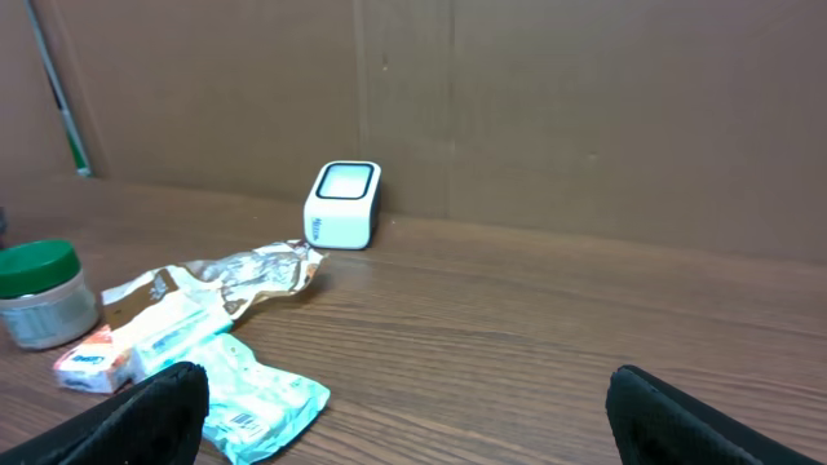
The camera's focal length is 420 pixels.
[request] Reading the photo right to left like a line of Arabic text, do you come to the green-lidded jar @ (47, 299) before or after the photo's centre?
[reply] after
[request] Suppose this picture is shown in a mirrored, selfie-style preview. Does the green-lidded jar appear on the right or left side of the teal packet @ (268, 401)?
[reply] right
